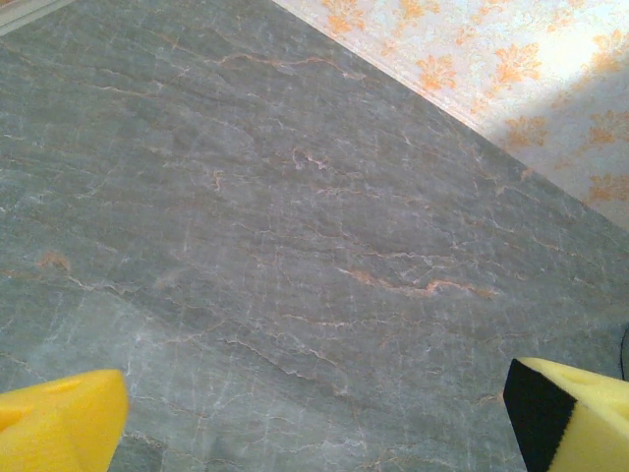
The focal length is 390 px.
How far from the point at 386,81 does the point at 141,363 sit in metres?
0.45

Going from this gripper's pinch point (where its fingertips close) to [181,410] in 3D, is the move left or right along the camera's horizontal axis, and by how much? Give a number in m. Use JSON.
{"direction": "left", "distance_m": 0.084}

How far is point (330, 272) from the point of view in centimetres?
34.0

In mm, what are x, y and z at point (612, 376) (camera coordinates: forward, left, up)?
(405, -320, -147)

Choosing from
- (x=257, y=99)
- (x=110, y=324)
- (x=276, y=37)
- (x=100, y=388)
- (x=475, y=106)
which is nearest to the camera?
(x=100, y=388)

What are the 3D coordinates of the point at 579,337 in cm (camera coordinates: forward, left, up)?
(41.4, -29.2, -10.9)

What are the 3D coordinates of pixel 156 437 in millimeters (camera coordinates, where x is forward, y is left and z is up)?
(237, 95, -124)

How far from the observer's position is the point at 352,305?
332 millimetres

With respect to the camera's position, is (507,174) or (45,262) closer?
(45,262)

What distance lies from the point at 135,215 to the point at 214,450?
0.18 m

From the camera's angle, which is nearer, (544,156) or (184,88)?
(184,88)

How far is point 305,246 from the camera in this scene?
0.34m

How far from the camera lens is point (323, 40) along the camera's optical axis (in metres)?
0.51

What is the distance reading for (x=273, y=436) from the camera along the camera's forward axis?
0.26 meters

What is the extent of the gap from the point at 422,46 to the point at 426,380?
15.65 inches

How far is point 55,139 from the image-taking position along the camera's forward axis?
1.007ft

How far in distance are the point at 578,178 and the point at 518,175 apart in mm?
88

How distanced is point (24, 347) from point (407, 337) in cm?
28.0

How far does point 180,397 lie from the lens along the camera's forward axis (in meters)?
0.25

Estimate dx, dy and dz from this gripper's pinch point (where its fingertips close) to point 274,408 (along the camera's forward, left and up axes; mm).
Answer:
(176, 26, -86)

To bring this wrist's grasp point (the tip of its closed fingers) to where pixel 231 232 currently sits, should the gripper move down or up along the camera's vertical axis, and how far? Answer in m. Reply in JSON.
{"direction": "up", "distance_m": 0.038}

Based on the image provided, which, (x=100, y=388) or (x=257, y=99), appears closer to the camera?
(x=100, y=388)

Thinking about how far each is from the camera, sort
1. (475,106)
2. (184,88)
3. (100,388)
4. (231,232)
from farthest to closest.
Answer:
1. (475,106)
2. (184,88)
3. (231,232)
4. (100,388)

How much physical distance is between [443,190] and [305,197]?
0.590ft

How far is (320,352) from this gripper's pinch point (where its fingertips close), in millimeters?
216

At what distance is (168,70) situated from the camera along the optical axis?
15.17 inches

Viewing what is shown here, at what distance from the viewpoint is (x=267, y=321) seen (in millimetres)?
298
